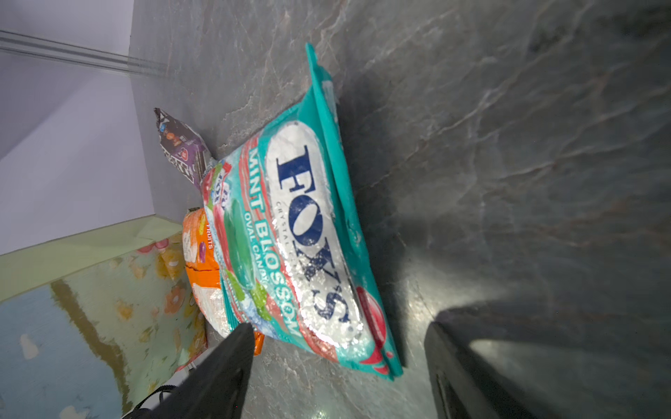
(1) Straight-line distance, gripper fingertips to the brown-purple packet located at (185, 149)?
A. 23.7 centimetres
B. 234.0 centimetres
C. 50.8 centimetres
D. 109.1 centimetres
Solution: A. 23.7 centimetres
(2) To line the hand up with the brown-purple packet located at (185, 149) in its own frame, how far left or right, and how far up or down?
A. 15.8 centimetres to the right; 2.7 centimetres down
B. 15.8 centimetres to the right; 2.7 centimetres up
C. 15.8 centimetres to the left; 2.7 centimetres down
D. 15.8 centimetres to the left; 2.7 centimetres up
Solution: D. 15.8 centimetres to the left; 2.7 centimetres up
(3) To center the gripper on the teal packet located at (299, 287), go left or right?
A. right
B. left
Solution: B. left
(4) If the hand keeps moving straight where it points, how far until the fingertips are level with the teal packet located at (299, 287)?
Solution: 2.3 centimetres.
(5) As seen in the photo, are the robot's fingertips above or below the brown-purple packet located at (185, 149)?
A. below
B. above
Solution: A. below
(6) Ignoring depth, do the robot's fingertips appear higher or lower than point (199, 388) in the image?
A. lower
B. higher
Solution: B. higher
